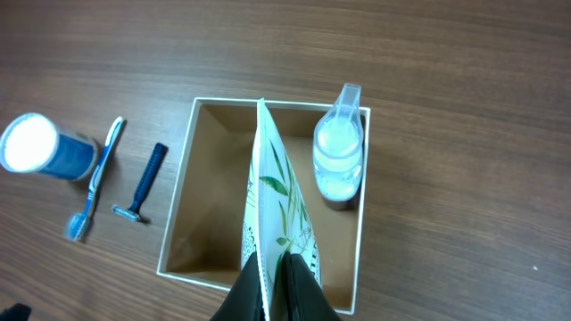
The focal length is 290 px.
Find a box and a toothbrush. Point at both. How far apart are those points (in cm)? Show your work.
Box: at (199, 261), depth ~ 34.4 cm
Toothbrush: at (80, 219), depth ~ 40.7 cm
Offset in the image plane ~ 19.1 cm
Depth offset = 40.7 - 34.4 = 6.3 cm
Total distance = sqrt(offset in the image plane**2 + depth offset**2) = sqrt(19.1**2 + 6.3**2) = 20.1 cm
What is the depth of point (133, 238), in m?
0.396
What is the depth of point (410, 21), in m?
0.401
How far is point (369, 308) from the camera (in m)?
0.325
